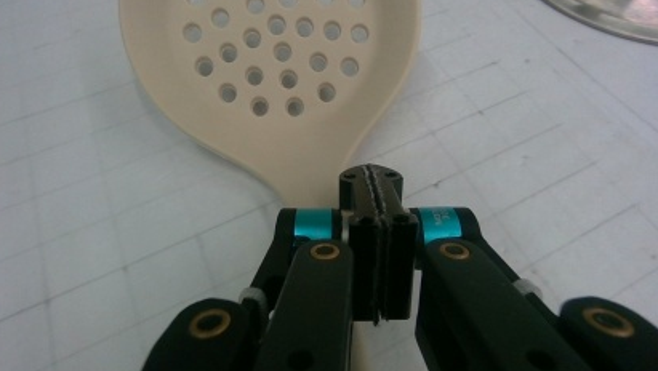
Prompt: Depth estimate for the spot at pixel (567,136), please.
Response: It's 13.5 centimeters away.

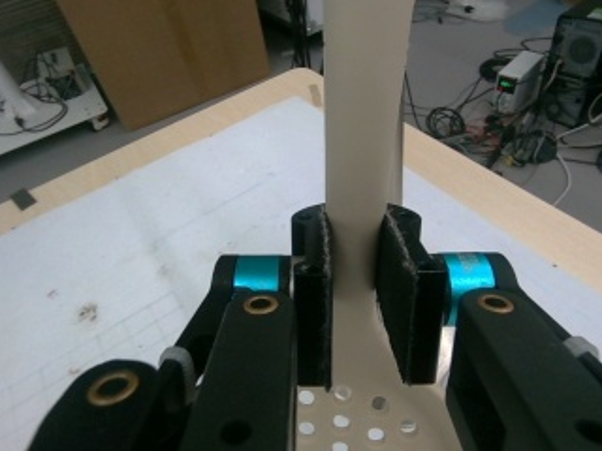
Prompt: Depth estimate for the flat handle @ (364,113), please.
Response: It's 8.6 centimeters away.

